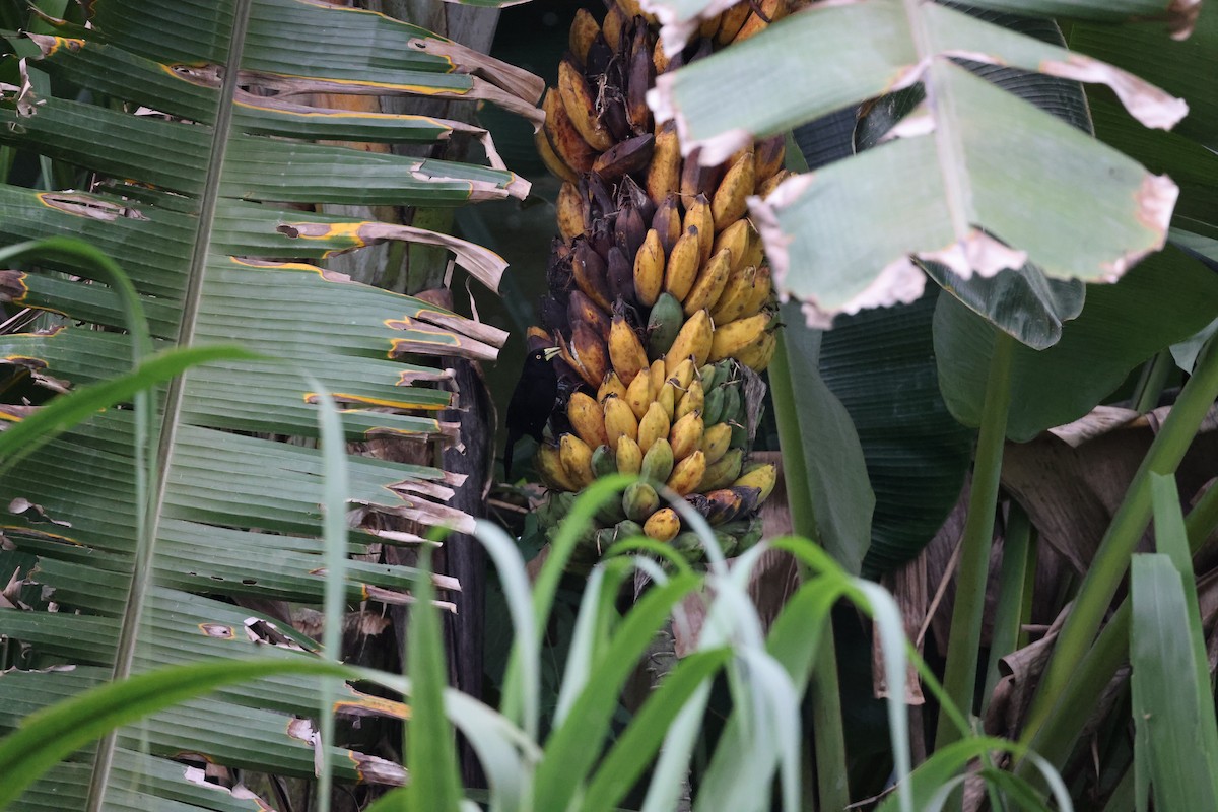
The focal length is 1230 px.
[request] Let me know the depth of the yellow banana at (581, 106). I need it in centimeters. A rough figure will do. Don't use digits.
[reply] one hundred forty-seven centimetres
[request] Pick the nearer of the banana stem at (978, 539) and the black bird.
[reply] the black bird
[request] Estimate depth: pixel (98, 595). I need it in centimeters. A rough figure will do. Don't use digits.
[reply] one hundred thirty-four centimetres
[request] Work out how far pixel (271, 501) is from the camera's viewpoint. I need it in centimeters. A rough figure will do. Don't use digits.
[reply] one hundred thirty-seven centimetres
